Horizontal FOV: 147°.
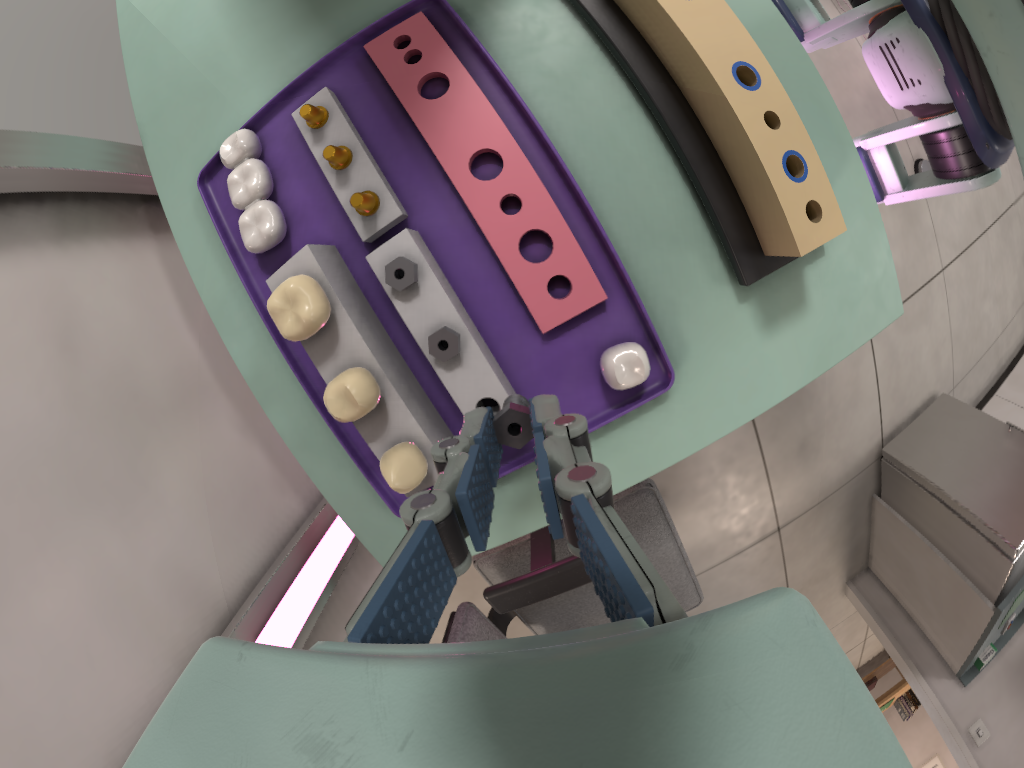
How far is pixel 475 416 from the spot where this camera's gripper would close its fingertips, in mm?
21

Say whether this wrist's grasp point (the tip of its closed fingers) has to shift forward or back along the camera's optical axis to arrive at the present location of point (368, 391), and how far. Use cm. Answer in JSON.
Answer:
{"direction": "forward", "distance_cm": 5.0}

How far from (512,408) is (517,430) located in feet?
0.05

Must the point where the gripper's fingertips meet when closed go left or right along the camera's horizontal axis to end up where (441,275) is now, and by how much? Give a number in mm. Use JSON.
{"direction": "left", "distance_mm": 46}

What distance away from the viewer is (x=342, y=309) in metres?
0.23

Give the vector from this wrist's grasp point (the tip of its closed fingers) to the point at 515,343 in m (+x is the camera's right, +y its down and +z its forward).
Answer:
(0.001, -0.053, 0.098)

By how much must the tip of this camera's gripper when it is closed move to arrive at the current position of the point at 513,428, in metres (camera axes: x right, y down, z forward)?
(0.000, -0.004, 0.021)

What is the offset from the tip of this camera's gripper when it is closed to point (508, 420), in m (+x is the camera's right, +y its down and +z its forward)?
(-0.003, -0.009, 0.011)

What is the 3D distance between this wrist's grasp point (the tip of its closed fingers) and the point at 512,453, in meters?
0.12

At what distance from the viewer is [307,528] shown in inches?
13.29

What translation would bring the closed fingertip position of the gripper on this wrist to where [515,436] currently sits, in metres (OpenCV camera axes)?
(0.000, -0.001, 0.013)

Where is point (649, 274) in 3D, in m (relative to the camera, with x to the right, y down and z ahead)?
(0.093, -0.074, 0.253)

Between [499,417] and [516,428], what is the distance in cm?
1.4

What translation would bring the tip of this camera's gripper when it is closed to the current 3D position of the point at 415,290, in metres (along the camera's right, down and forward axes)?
(-0.060, -0.082, 0.065)

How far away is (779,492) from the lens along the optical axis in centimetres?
125.7

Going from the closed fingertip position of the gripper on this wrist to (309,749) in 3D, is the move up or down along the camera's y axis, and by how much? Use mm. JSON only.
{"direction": "down", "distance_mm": 16}

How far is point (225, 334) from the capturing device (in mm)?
276

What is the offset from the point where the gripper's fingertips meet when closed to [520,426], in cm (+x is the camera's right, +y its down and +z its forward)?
(0.3, -0.5, 2.1)

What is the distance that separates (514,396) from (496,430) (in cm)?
2.8

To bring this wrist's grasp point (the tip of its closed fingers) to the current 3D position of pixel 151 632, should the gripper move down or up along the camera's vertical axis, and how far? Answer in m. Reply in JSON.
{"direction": "down", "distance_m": 0.143}
